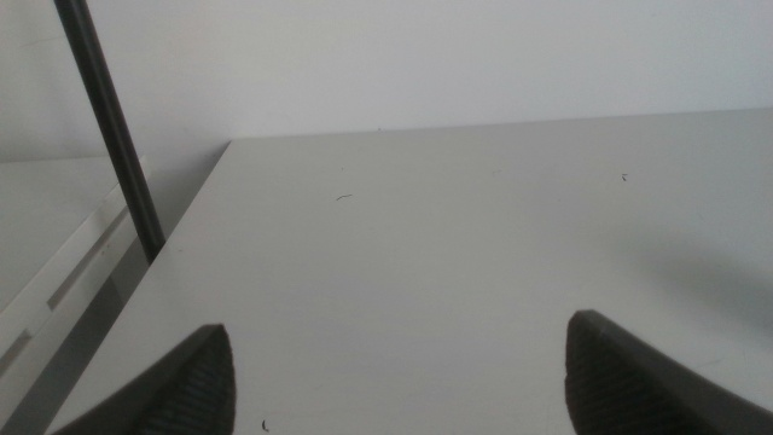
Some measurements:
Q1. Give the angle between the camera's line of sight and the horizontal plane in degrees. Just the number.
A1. 30

